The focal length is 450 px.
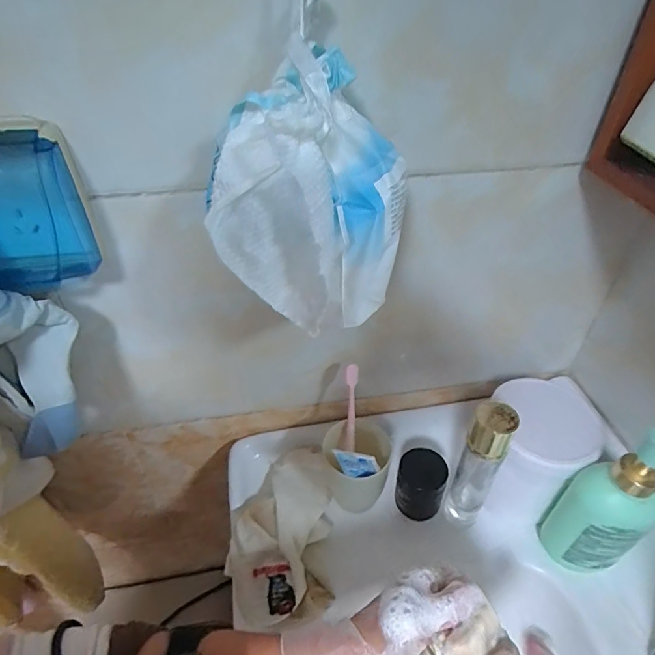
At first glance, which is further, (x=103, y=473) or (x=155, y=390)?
(x=103, y=473)

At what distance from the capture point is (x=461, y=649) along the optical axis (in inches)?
11.86

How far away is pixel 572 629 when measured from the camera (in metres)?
0.47

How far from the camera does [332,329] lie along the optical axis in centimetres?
51.7

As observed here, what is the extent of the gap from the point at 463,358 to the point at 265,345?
0.25 metres

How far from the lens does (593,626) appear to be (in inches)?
18.31

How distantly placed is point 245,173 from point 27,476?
41.2 cm

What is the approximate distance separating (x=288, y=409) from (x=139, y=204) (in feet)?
1.06

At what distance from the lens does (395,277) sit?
47.0cm

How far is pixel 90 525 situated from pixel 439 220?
68.0 cm

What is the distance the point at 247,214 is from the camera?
0.27 m

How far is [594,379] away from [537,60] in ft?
1.39

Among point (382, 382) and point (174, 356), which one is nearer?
point (174, 356)

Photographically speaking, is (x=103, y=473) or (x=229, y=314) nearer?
(x=229, y=314)

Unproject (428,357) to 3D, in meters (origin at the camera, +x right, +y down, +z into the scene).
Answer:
(0.128, 0.038, 0.568)

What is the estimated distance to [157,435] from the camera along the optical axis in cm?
58.2

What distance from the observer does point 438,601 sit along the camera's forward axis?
0.32 metres

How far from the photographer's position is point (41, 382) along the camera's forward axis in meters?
0.39

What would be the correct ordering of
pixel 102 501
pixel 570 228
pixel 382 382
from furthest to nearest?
pixel 102 501, pixel 382 382, pixel 570 228

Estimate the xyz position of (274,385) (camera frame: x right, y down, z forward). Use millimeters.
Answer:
(-66, 73, 561)

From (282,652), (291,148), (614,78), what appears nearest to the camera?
(291,148)

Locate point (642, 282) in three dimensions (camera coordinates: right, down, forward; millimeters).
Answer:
(368, -52, 526)

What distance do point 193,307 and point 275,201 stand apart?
225mm
